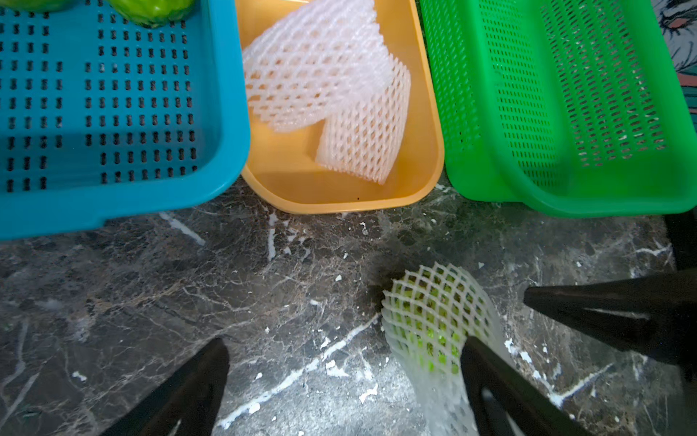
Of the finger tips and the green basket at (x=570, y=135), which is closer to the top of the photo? the green basket at (x=570, y=135)
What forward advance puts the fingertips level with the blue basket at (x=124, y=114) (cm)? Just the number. 15.0
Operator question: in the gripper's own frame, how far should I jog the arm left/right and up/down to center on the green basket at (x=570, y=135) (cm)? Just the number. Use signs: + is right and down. 30.9, -2.5
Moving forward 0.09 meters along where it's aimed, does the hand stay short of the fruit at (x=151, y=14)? yes
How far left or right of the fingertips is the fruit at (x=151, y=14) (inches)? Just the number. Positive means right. -6.0
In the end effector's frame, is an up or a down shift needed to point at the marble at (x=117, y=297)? down
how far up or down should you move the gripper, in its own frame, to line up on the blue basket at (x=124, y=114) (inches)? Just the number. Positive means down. -2.5
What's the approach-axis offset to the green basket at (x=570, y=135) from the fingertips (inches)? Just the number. 10.8
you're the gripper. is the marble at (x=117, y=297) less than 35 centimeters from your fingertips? yes
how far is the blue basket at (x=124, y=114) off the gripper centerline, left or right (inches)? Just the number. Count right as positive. -7.0
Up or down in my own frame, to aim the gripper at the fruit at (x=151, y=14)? up
